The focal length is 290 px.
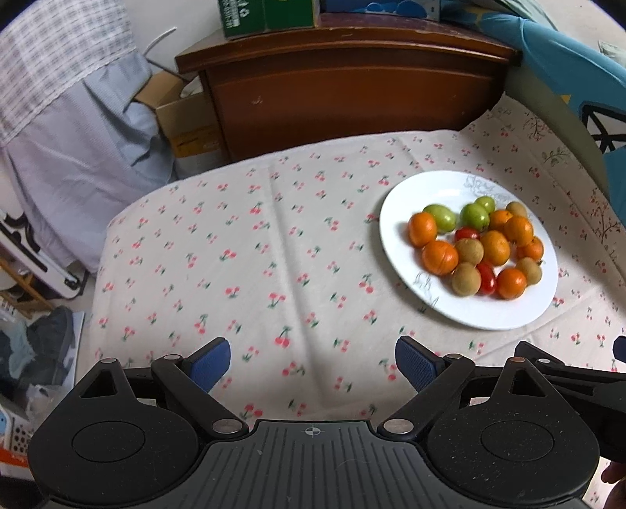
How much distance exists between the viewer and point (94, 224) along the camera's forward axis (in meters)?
0.484

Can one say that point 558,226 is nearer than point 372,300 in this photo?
No

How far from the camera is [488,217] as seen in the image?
260 millimetres

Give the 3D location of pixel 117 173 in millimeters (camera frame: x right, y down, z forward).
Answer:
(-378, -186, 445)

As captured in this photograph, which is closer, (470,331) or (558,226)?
(470,331)

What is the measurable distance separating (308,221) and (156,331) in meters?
0.187

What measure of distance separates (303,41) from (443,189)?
0.811ft

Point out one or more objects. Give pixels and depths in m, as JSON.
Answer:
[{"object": "wooden cabinet", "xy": [344, 98], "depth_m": 0.360}, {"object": "cherry-print cloth", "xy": [234, 255], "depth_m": 0.284}]

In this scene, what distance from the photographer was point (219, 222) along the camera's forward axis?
311 millimetres

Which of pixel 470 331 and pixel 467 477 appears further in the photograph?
pixel 470 331

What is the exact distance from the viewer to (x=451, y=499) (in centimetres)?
3.6

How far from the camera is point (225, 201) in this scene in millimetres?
328

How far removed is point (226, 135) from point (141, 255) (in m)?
0.221

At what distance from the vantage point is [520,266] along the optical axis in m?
0.226

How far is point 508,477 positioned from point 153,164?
0.672 m

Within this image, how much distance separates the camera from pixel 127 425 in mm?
53

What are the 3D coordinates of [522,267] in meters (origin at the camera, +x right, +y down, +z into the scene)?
(0.195, -0.002, 0.224)

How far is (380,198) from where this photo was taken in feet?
1.033
